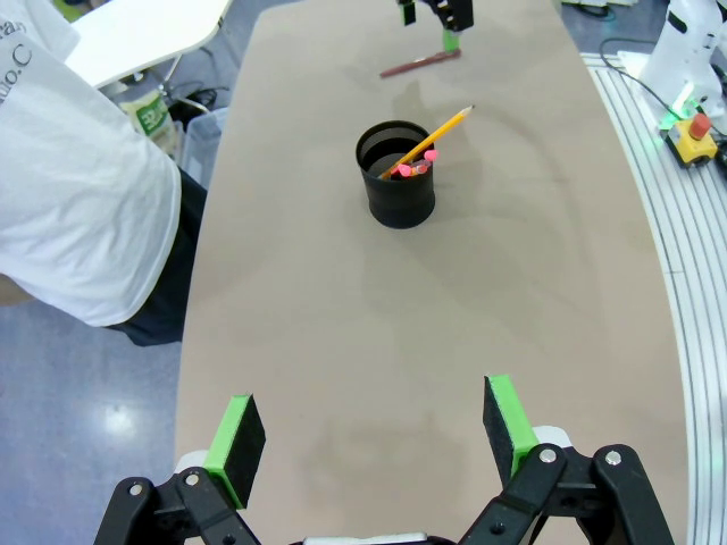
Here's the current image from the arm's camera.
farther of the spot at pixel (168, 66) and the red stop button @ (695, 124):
The spot at pixel (168, 66)
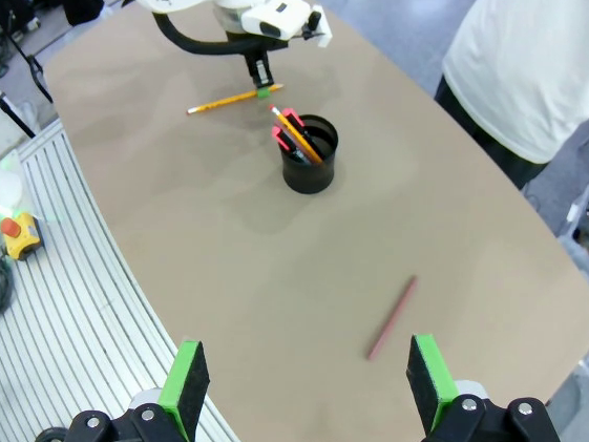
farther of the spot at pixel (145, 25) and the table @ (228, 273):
The spot at pixel (145, 25)
